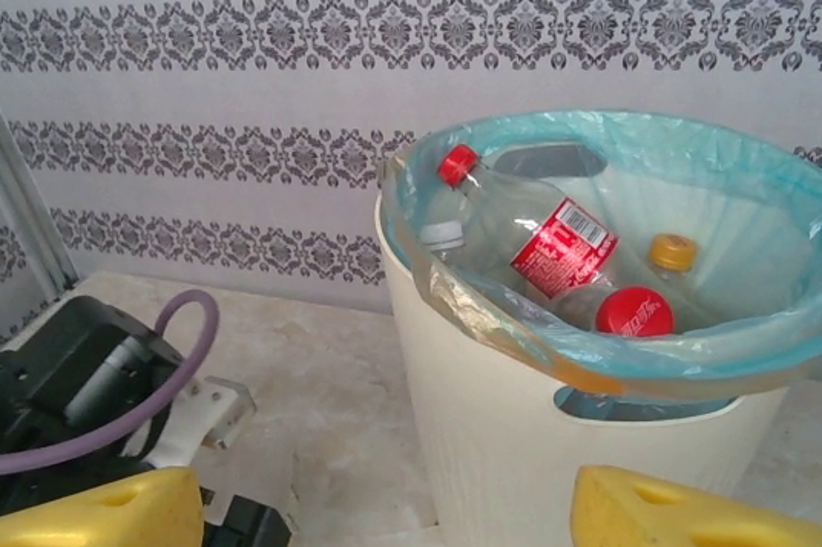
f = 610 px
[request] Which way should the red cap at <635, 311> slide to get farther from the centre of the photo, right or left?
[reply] right
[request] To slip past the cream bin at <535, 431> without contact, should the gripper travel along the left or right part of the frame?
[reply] left
